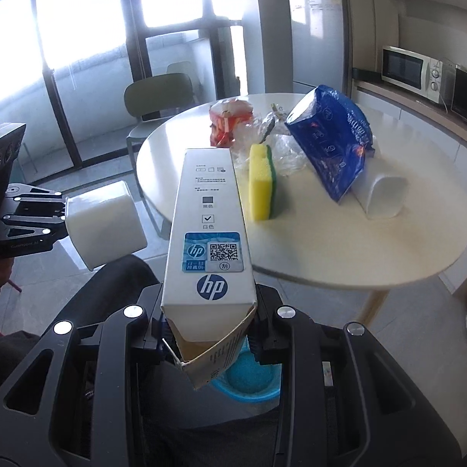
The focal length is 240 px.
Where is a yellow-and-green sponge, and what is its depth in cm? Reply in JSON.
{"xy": [263, 176], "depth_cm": 24.0}
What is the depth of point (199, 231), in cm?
10.8
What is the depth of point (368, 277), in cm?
18.8
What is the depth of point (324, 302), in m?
0.906
